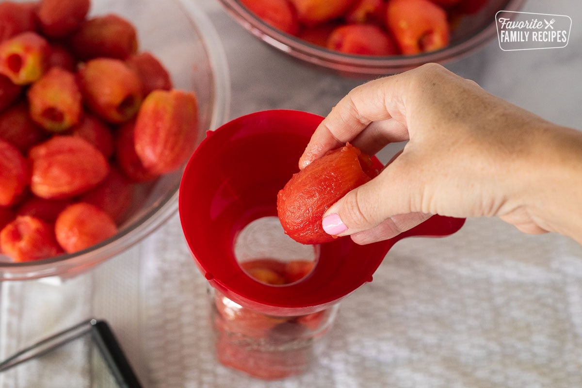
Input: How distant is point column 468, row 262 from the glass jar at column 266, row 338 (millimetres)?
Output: roughly 186 millimetres
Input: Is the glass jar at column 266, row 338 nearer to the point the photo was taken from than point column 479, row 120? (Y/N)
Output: N
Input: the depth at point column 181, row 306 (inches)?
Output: roughly 23.5 inches
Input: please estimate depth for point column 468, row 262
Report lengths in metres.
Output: roughly 0.610 metres
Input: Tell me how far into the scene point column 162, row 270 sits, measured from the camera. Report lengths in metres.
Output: roughly 0.609 metres
